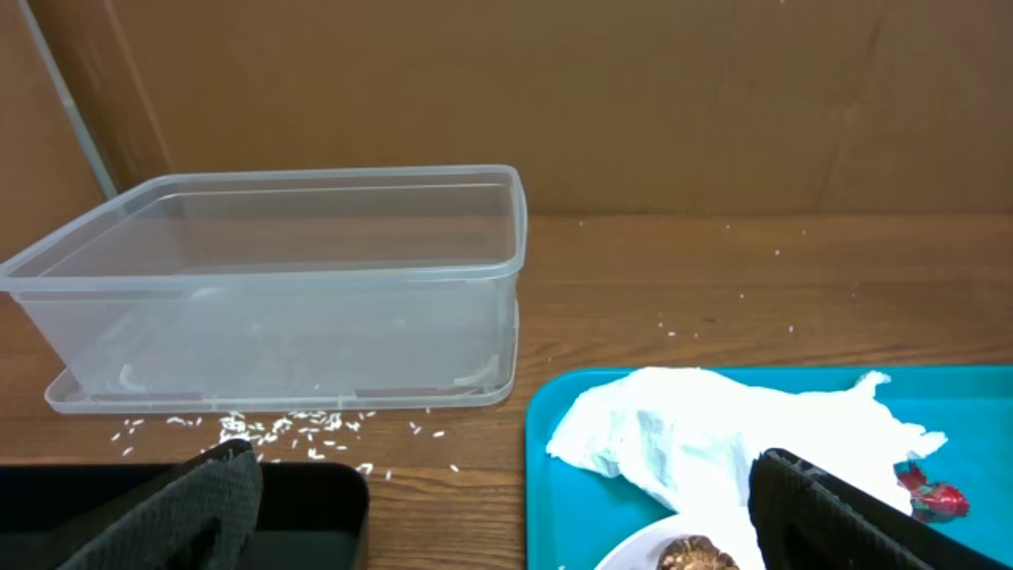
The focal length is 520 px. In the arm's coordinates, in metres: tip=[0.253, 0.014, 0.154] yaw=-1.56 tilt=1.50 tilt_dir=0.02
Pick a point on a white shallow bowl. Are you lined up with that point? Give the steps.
White shallow bowl: pixel (725, 528)
Spot straight below the gripper: below the picture
Error right in the picture ≈ 0.101 m
Error up in the picture ≈ 0.086 m
Picture right, in the arm's axes = (cos(yaw), sin(yaw)) = (cos(-1.56), sin(-1.56)) = (0.011, -1.000)
Picture up, in the arm's axes = (-sin(yaw), cos(yaw)) = (1.000, 0.011)
Move = error right × picture right + error up × picture up = 0.101 × (0.011, -1.000) + 0.086 × (1.000, 0.011) = (0.087, -0.100) m
New position = tip + move = (0.253, 0.014) + (0.087, -0.100) = (0.340, -0.086) m
Distance to move = √(0.087² + (-0.100)²) = 0.133 m
Lined up (within 0.02 m)? 0.133 ≥ 0.02, so no
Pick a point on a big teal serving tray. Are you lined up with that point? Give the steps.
Big teal serving tray: pixel (589, 509)
Spot straight below the gripper: below the picture
Error right in the picture ≈ 0.041 m
Error up in the picture ≈ 0.109 m
Picture right, in the arm's axes = (cos(yaw), sin(yaw)) = (cos(-1.56), sin(-1.56)) = (0.011, -1.000)
Picture up, in the arm's axes = (-sin(yaw), cos(yaw)) = (1.000, 0.011)
Move = error right × picture right + error up × picture up = 0.041 × (0.011, -1.000) + 0.109 × (1.000, 0.011) = (0.109, -0.040) m
New position = tip + move = (0.253, 0.014) + (0.109, -0.040) = (0.362, -0.026) m
Distance to move = √(0.109² + (-0.040)²) = 0.116 m
Lined up (within 0.02 m)? 0.116 ≥ 0.02, so no
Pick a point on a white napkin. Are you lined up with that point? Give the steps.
White napkin: pixel (670, 428)
Spot straight below the gripper: below the picture
Error right in the picture ≈ 0.082 m
Error up in the picture ≈ 0.127 m
Picture right, in the arm's axes = (cos(yaw), sin(yaw)) = (cos(-1.56), sin(-1.56)) = (0.011, -1.000)
Picture up, in the arm's axes = (-sin(yaw), cos(yaw)) = (1.000, 0.011)
Move = error right × picture right + error up × picture up = 0.082 × (0.011, -1.000) + 0.127 × (1.000, 0.011) = (0.128, -0.081) m
New position = tip + move = (0.253, 0.014) + (0.128, -0.081) = (0.381, -0.067) m
Distance to move = √(0.128² + (-0.081)²) = 0.151 m
Lined up (within 0.02 m)? 0.151 ≥ 0.02, so no
